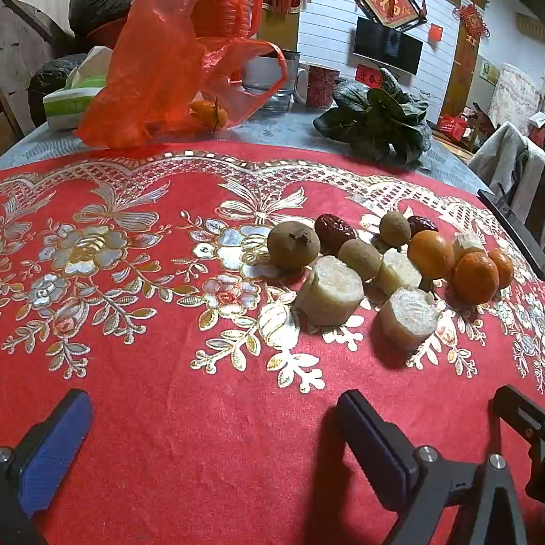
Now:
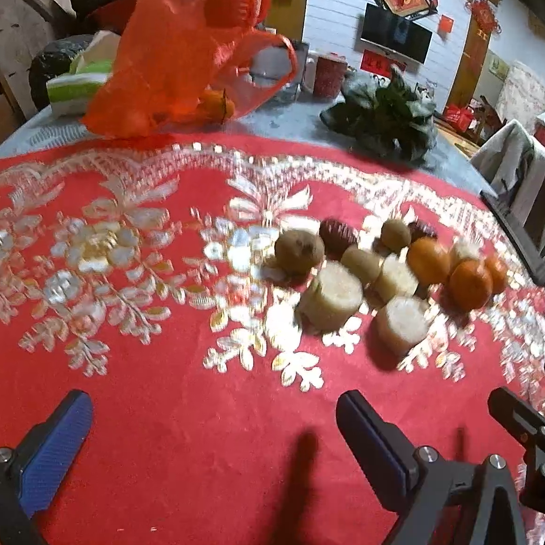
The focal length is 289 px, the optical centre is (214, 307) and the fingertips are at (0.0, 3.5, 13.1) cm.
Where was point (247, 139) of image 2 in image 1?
[240, 146]
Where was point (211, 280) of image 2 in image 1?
[200, 280]
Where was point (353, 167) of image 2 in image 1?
[347, 170]
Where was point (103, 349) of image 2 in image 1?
[84, 351]
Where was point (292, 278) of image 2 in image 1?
[286, 275]
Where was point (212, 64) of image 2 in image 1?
[202, 70]
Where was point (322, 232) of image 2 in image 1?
[317, 227]
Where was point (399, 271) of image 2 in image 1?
[401, 265]
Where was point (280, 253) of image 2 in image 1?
[273, 248]
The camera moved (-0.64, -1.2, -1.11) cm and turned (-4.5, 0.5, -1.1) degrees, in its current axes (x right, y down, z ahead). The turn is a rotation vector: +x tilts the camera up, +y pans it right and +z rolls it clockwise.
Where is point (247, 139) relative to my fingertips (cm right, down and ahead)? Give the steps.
Match in image 1: (240, 146)
Lens distortion: too large to triangulate
Estimated depth ≈ 25.8 cm
Right of the camera ≈ 3.3 cm
Down from the camera ≈ -17.2 cm
From the fingertips = (right, down, depth) - fingertips = (3.3, -17.2, 25.8) - (0.0, 3.5, 13.1) = (3.3, -20.7, 12.7) cm
Is that point where the fingertips would close? no
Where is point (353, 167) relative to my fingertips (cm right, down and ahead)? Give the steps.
Match in image 1: (347, 170)
Lens distortion: too large to triangulate
Estimated depth ≈ 24.4 cm
Right of the camera ≈ 14.1 cm
Down from the camera ≈ -14.3 cm
From the fingertips = (right, down, depth) - fingertips = (14.1, -14.3, 24.4) - (0.0, 3.5, 13.1) = (14.1, -17.8, 11.3) cm
Is that point where the fingertips would close? no
